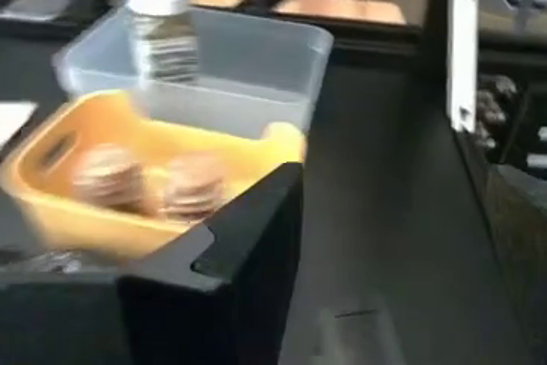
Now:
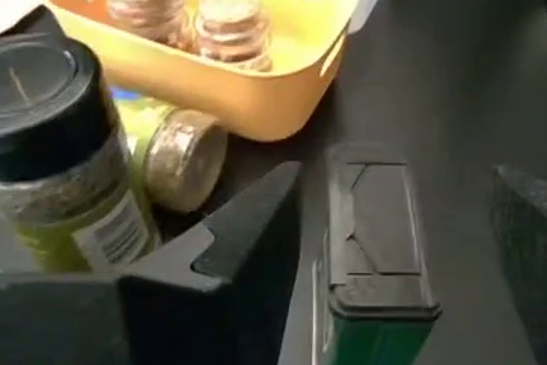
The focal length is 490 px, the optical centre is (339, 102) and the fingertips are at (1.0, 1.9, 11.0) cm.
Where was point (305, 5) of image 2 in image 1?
[248, 151]
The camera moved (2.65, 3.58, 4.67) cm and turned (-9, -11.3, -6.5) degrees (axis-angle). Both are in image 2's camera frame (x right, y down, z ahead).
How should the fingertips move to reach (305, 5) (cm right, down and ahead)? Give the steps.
Same point in image 1: (248, 151)
Lens distortion: small
With the camera's turn undone = (248, 151) rotated by (9, 11.3, 6.5) degrees = (345, 69)
Shift in y = 69 − 5 = 64 px
Pixels from centre = 69 − 102 = -33 px
Depth = (focal length × move down − pixels from centre × move ahead) ÷ shift = (490 × 3.58 − (-33) × 4.67) ÷ 64 = (1754.2 − (-154.11)) ÷ 64 = 1908.31 ÷ 64 = 29.8 cm
Right of the camera = (x − centre x) × depth ÷ focal length = (305 − 339) × 29.8 ÷ 490 = -2.1 cm
Down from the camera = (y − centre y) × depth ÷ focal length = (5 − 102) × 29.8 ÷ 490 = -5.9 cm
From the fingertips = (right, down, depth) − fingertips = (-2.1, -5.9, 29.8) − (1.0, 1.9, 11.0) = (-3.1, -7.8, 18.8) cm
Between the fingers? no
